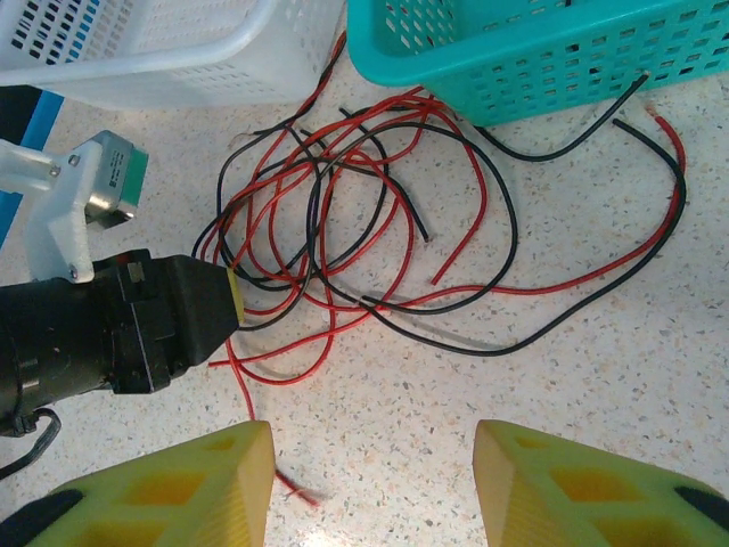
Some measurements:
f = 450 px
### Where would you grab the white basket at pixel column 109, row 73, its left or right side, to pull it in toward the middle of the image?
right

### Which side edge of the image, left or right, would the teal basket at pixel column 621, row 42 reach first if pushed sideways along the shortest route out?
right

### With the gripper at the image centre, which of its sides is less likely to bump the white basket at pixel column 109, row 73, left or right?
right

